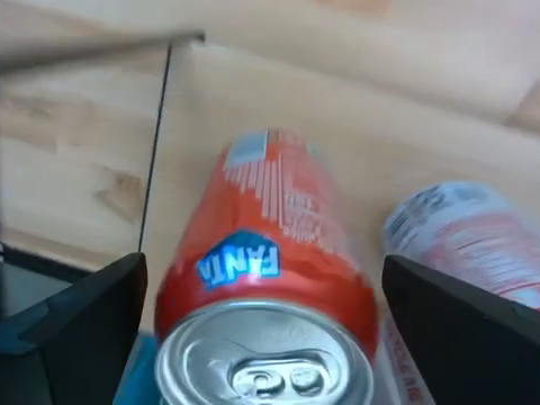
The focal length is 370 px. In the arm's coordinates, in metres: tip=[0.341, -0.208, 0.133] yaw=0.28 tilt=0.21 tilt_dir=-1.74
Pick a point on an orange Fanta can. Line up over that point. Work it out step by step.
Orange Fanta can: at (262, 270)
Where the gripper would land: (266, 269)
Error right in the picture ≈ -0.002 m
Error up in the picture ≈ 0.018 m
Picture right, in the arm's axes = (cos(yaw), sin(yaw)) = (cos(0.28), sin(0.28)) = (0.961, 0.276)
Picture up, in the arm's axes = (-sin(yaw), cos(yaw)) = (-0.276, 0.961)
Move = error right × picture right + error up × picture up = -0.002 × (0.961, 0.276) + 0.018 × (-0.276, 0.961) = (-0.007, 0.017) m
New position = tip + move = (0.341, -0.208) + (-0.007, 0.017) = (0.334, -0.191) m
Distance to move = √((-0.007)² + 0.017²) = 0.018 m
Lined up to begin with (within 0.02 m)? 0.018 < 0.02, so yes
